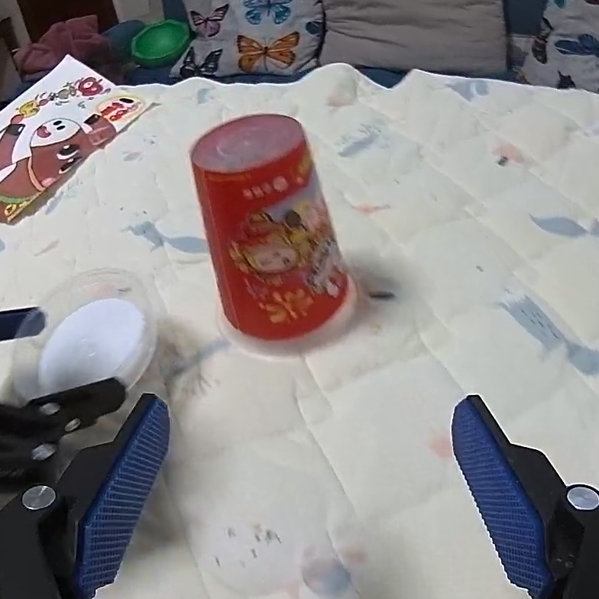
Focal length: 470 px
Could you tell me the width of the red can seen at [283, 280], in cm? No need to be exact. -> 6
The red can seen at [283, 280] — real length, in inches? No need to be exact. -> 5
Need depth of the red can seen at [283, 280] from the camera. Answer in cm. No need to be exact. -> 23
